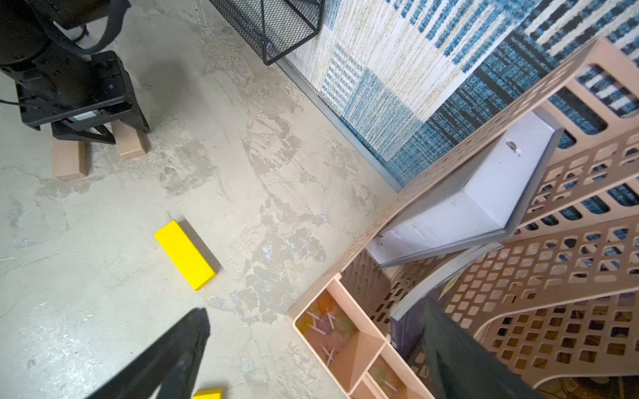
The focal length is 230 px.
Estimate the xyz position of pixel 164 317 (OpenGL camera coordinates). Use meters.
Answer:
(-0.195, -0.138, -0.284)

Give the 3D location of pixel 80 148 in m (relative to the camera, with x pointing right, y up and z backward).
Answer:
(-0.342, 0.068, -0.317)

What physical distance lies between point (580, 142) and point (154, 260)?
516 millimetres

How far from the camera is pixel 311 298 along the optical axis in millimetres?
249

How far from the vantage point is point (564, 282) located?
24.4cm

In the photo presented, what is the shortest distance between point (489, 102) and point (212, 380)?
18.49 inches

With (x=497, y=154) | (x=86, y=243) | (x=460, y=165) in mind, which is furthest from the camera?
(x=86, y=243)

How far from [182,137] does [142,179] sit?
0.284ft

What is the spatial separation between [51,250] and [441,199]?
457mm

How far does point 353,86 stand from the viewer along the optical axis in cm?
42.0

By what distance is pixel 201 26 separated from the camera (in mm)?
466

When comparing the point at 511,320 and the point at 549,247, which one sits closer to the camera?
the point at 549,247

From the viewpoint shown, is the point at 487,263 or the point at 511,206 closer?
the point at 511,206

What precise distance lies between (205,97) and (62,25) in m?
0.218

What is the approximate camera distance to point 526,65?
24.7cm

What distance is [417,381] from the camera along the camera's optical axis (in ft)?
0.787

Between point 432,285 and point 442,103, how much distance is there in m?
0.247

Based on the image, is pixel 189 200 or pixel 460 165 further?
pixel 189 200

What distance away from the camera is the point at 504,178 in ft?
0.644

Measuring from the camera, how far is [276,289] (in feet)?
1.068

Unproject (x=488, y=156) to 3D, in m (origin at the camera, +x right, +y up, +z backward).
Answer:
(0.148, 0.036, -0.202)

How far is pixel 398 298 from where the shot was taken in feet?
0.995

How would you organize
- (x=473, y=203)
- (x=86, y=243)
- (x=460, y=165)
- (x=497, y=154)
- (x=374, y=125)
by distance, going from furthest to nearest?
1. (x=374, y=125)
2. (x=86, y=243)
3. (x=460, y=165)
4. (x=497, y=154)
5. (x=473, y=203)
